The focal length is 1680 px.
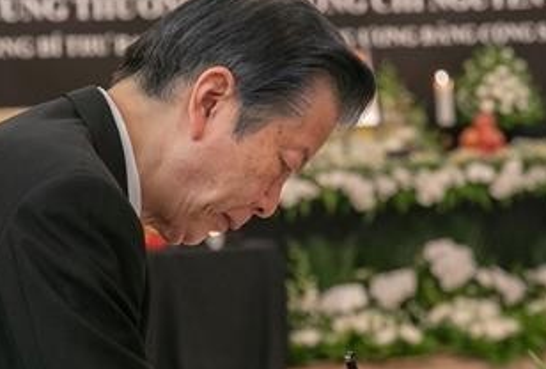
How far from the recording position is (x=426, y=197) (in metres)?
6.79

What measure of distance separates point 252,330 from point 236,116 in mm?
4537

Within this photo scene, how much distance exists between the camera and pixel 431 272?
6.89 meters

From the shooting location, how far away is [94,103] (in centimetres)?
192

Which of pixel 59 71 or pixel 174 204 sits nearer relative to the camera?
pixel 174 204

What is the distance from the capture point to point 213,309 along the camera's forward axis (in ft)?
20.7

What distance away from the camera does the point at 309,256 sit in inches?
267

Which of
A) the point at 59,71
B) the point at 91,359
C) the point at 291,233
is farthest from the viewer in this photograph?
the point at 59,71

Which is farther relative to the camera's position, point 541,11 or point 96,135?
point 541,11

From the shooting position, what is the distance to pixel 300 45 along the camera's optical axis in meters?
1.87

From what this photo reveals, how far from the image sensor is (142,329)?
1.85 meters

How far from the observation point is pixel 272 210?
2.01 metres

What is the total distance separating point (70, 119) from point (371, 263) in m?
5.06

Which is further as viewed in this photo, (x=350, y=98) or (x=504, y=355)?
(x=504, y=355)

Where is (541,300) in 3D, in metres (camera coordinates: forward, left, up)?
(6.95, -1.12, -0.48)

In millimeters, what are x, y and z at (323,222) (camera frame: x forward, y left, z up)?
(6817, -205, -155)

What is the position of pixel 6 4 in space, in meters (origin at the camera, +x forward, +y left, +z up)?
(8.08, 1.28, 0.86)

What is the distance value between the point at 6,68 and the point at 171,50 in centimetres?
627

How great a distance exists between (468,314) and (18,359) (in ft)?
17.2

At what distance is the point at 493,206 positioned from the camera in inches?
276

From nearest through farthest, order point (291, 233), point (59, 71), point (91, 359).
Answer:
1. point (91, 359)
2. point (291, 233)
3. point (59, 71)

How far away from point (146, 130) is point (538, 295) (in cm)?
527

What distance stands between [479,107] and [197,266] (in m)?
2.17
